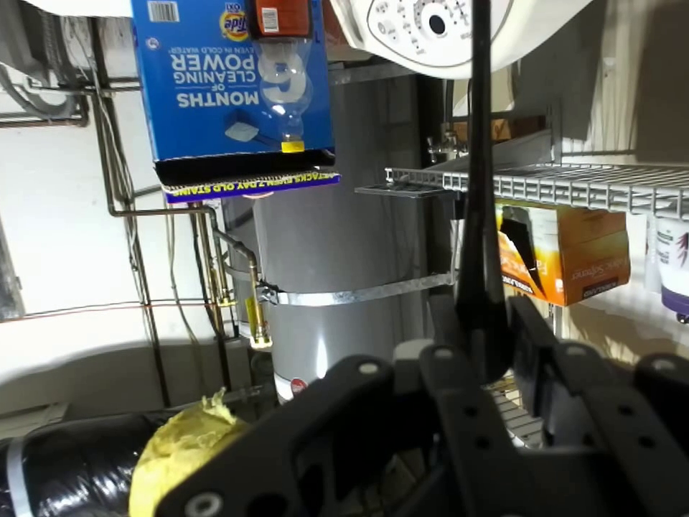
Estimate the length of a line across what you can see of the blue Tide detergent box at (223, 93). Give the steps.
Real size ≈ 29.1 cm
Endpoints: (144, 102), (327, 83)
Size in pixels = √((327 − 144)² + (102 − 83)²) = 184 px
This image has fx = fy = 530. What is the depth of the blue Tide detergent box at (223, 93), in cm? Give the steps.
Distance = focal length × real size / size in pixels = 530 × 29.1 / 184 = 83.8 cm
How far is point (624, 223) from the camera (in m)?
0.658
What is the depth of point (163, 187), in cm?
83.7
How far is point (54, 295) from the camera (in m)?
2.215
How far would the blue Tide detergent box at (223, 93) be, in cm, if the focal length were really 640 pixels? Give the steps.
Distance = focal length × real size / size in pixels = 640 × 29.1 / 184 = 101.2 cm
